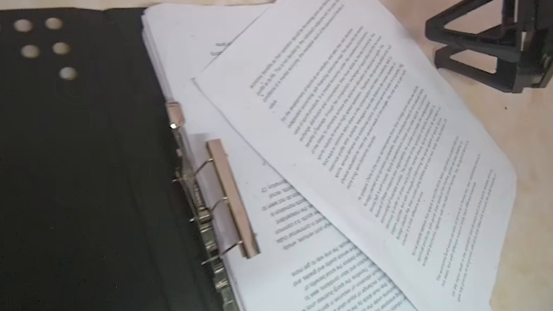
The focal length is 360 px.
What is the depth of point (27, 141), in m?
0.186
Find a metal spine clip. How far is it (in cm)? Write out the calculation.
Pixel: (186, 173)
Edge pixels: (192, 221), (243, 205)
Apparent size = √((243 - 192)² + (221 - 205)²) = 53 px
True size ≈ 3.3 cm
Distance = focal length × true size / apparent size = 360 × 3.3 / 53 = 22.4 cm
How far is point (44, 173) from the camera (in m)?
0.186
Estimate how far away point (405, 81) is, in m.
0.354
